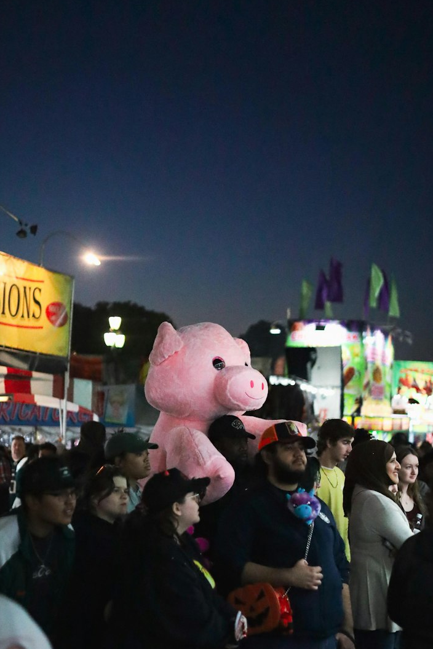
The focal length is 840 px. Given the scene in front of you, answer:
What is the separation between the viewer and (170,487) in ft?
12.1

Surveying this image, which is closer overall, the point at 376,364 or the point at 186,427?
the point at 186,427

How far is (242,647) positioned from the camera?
405 centimetres

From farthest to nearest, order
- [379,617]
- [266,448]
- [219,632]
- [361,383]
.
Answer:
[361,383]
[379,617]
[266,448]
[219,632]

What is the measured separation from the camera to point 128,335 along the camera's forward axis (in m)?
56.6

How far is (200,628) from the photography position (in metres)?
3.45

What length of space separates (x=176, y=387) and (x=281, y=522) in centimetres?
229

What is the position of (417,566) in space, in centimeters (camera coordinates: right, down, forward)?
(83, 101, 345)

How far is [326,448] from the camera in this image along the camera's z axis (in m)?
5.83

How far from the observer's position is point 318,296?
4638 centimetres

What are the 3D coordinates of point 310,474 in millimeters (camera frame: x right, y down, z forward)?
(489, 777, 4327)

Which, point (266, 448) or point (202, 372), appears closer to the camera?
point (266, 448)

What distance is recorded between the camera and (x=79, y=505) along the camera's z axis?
15.4ft

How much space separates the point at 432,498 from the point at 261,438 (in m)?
1.35

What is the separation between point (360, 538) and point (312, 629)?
57.1 inches

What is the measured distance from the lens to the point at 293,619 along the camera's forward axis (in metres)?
3.98

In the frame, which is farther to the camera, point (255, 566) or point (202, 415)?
point (202, 415)

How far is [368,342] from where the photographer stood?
4705cm

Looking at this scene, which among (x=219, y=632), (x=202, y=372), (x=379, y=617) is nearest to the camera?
(x=219, y=632)

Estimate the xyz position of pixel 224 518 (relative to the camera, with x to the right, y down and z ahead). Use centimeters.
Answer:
(4, 98, 421)

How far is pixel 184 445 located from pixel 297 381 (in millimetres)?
26321

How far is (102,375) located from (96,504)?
35.3 m

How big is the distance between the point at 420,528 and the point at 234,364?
82.3 inches
